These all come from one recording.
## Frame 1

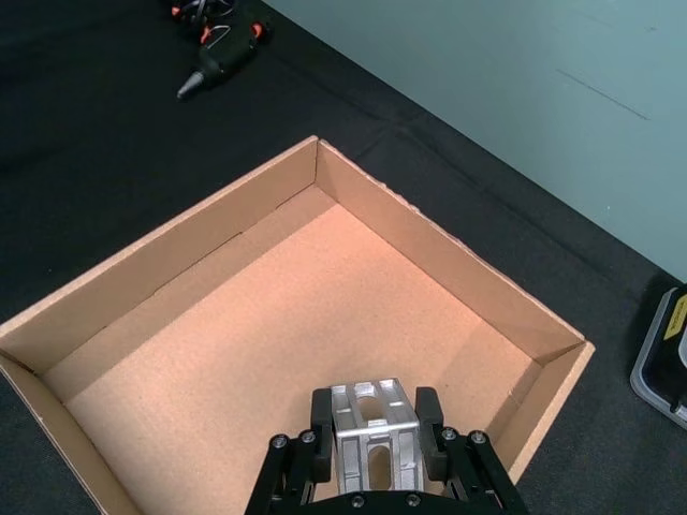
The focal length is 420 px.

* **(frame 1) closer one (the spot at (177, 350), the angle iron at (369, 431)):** angle iron at (369, 431)
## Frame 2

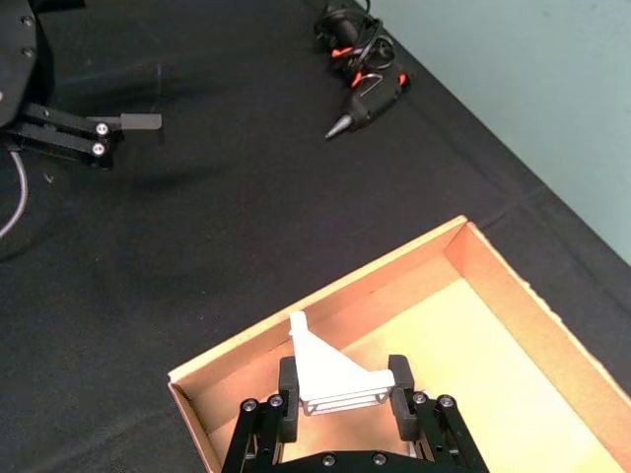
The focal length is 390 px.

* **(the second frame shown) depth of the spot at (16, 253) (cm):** 23.9
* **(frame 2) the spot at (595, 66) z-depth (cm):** 51.3
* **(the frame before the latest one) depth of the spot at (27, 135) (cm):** 29.3
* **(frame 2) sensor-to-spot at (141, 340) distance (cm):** 22.4
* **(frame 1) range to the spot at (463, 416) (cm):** 22.4
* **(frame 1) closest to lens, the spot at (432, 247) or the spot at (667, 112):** spot at (432, 247)
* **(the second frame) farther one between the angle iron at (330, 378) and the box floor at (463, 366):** box floor
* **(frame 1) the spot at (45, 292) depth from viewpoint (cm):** 23.4
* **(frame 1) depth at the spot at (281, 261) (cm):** 26.2
